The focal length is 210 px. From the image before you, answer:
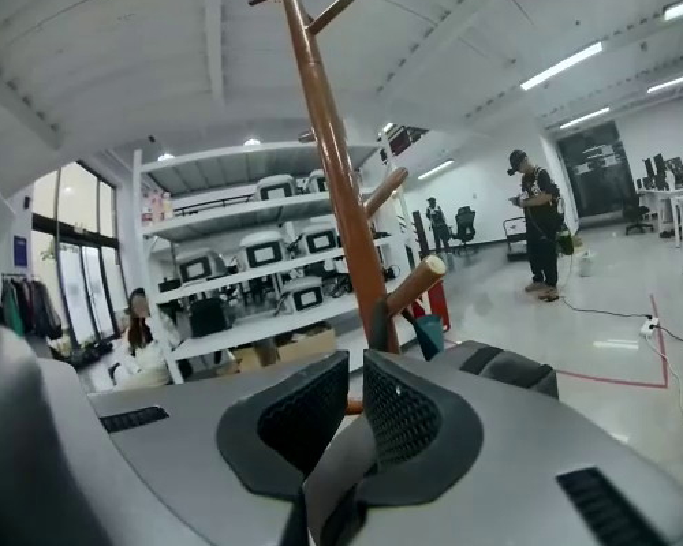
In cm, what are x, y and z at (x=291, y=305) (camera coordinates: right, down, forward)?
(-36.5, 23.8, 149.7)

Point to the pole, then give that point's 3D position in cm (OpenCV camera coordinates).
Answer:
(331, 164), at (-1.1, -11.0, 19.1)

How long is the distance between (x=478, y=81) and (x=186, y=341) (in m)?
4.42

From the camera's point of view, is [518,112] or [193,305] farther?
[518,112]

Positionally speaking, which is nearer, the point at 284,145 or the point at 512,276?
the point at 284,145

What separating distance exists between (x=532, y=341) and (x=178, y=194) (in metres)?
3.18

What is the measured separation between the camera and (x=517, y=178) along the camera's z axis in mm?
3068

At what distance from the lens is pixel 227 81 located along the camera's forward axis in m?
1.38

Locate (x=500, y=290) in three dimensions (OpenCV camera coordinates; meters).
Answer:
(2.081, 0.264, 2.305)

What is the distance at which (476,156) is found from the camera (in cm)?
362.0

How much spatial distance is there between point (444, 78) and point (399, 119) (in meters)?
0.85

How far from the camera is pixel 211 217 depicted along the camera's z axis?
3.817 ft

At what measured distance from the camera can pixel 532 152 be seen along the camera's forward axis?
2.61 m

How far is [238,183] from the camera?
1702 mm

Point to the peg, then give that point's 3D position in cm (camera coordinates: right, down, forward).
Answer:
(417, 283), at (5.3, 0.8, 14.0)

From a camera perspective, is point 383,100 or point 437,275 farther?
point 383,100

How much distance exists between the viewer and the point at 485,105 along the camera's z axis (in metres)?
2.44

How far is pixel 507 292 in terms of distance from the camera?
7.106 feet

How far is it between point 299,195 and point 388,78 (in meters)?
2.05
